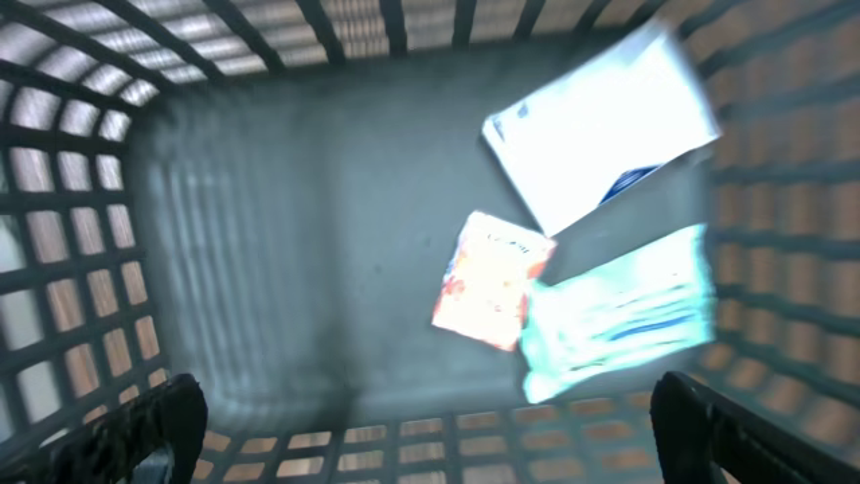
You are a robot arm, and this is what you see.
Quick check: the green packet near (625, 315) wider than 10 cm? No.
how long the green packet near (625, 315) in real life 12 cm.
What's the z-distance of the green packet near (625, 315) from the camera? 25 cm.
